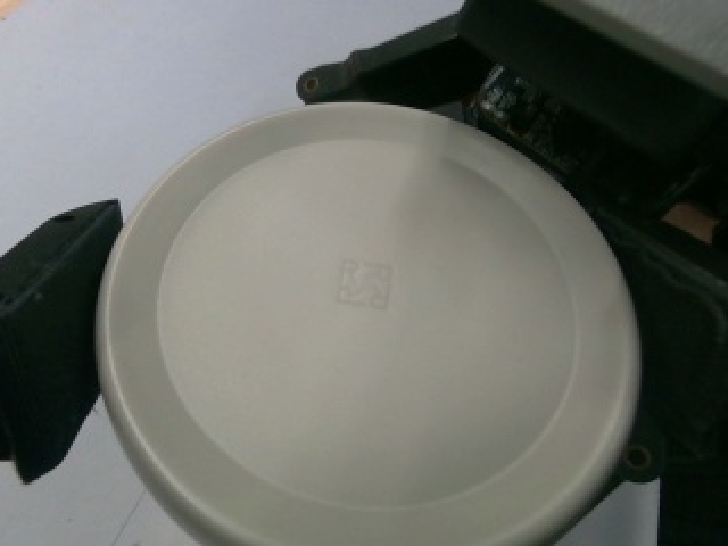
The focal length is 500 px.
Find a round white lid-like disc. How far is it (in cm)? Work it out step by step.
Location: (369, 346)
Edges: (98, 325), (633, 325)
Span in the image = 633 − 98 = 535 px
Physical span ≈ 7.7 cm
Depth = focal length × physical span / span in the image = 500 × 7.7 / 535 = 7.2 cm
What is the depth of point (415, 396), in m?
0.068
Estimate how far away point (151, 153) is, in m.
0.308
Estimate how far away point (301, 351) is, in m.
0.071
